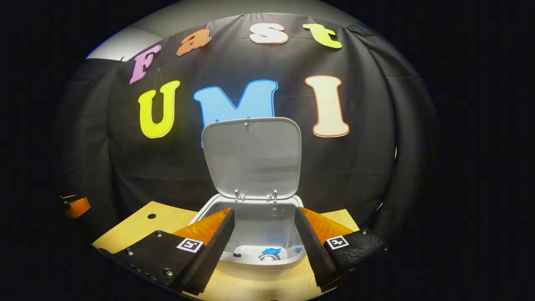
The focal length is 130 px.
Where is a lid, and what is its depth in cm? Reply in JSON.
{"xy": [252, 156], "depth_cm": 25.8}
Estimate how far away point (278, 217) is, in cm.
27.9
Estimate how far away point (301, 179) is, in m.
0.532
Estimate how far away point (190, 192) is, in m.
0.557
